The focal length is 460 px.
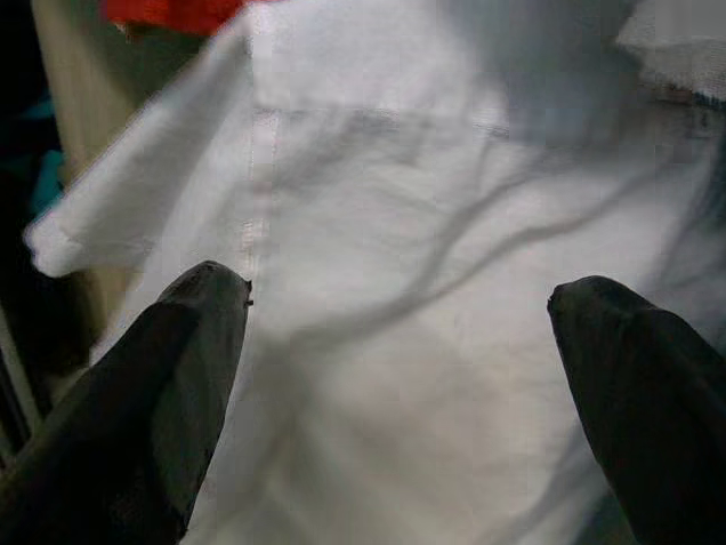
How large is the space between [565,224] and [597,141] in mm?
30

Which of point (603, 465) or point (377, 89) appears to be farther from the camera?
point (377, 89)

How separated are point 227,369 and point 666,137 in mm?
153

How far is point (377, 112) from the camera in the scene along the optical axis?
0.440ft

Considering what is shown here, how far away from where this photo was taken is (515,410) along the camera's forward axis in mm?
184

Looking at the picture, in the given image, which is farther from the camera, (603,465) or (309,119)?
(309,119)

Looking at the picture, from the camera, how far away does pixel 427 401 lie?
178 mm

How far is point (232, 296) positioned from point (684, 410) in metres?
0.076

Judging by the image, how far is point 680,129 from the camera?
14.9 centimetres

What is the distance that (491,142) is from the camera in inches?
5.86

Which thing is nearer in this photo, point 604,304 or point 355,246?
point 604,304

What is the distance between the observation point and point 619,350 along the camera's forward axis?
7.6cm

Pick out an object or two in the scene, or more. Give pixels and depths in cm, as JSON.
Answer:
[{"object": "white cloth", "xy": [432, 170], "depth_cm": 14.8}]

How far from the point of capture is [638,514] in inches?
2.83

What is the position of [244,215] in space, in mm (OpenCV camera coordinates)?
(-37, -18, 145)

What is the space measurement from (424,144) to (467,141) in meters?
0.015

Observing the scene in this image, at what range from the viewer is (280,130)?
0.132 meters

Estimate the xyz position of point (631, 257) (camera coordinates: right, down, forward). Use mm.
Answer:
(100, -6, 171)
